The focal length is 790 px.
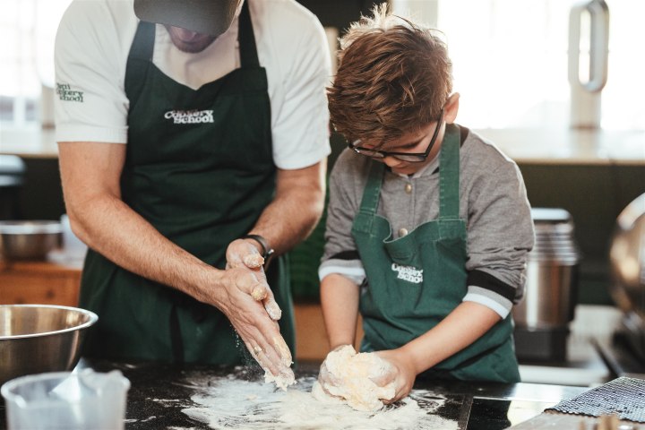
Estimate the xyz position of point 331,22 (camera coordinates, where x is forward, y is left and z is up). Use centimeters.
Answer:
(355, -4, 86)

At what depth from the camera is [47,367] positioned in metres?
1.19

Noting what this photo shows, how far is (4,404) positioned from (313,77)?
92 cm

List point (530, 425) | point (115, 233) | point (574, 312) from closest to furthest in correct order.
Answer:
point (530, 425) < point (115, 233) < point (574, 312)

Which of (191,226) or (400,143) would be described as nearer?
(400,143)

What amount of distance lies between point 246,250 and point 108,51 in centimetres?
53

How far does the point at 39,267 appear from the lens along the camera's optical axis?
9.29 feet

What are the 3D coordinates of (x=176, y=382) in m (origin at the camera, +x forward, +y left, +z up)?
(1.39, 0.26, -0.29)

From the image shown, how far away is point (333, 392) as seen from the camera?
1303mm

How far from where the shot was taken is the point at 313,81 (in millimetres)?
1754

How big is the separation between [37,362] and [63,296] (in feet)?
5.72

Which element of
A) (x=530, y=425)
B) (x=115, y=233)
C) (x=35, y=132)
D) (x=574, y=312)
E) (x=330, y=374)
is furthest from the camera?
(x=35, y=132)

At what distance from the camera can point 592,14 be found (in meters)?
2.89

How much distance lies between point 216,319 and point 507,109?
7.90 feet

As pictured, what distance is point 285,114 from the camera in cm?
174

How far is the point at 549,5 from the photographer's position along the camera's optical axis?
3.64 meters

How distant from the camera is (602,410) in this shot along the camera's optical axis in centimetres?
114

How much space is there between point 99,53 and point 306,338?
145cm

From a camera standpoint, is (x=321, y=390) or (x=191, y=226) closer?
(x=321, y=390)

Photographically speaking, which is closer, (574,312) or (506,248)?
(506,248)

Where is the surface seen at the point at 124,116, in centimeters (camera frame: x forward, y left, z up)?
(165, 42, 21)

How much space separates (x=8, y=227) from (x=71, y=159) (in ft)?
5.14

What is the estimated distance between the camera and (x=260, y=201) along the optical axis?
176 centimetres
